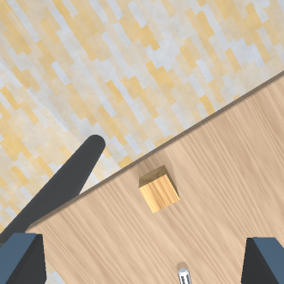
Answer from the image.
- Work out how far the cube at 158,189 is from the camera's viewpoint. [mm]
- approximately 410 mm
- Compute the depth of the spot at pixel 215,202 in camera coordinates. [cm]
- approximately 46.1 cm
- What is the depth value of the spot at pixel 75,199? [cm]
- approximately 47.9 cm
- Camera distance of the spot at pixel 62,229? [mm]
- approximately 477 mm
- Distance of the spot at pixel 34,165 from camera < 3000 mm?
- yes
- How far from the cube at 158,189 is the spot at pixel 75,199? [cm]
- approximately 15.5 cm
